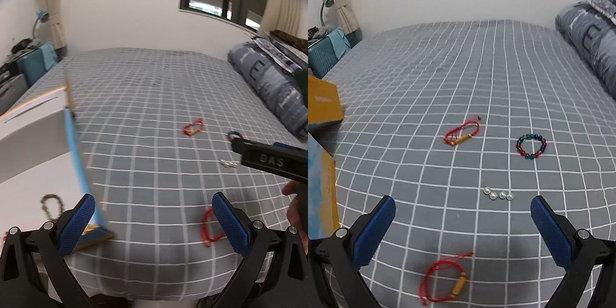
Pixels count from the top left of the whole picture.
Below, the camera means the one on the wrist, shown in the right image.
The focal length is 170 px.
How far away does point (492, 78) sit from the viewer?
0.490 meters

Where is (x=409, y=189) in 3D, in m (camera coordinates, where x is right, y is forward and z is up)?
(-0.090, 0.274, -0.061)

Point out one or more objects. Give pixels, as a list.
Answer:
- multicoloured bead bracelet (531, 146)

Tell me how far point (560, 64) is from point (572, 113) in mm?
355

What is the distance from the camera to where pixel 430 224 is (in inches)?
9.40

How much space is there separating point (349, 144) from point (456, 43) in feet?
2.200

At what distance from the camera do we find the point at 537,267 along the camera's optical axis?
186mm

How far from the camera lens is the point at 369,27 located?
873 mm

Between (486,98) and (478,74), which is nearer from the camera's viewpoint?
(486,98)

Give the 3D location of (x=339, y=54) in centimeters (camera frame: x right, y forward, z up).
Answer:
(-88.1, 80.4, 70.7)

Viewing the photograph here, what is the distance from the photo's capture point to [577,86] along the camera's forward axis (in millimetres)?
453

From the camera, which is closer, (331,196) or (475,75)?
(331,196)

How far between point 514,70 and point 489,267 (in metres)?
0.579

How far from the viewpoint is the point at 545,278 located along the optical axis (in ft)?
0.566

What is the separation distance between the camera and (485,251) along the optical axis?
0.210m

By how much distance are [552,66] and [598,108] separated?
27.2 cm

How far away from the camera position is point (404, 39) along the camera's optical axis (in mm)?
771

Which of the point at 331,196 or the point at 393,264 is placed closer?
the point at 393,264
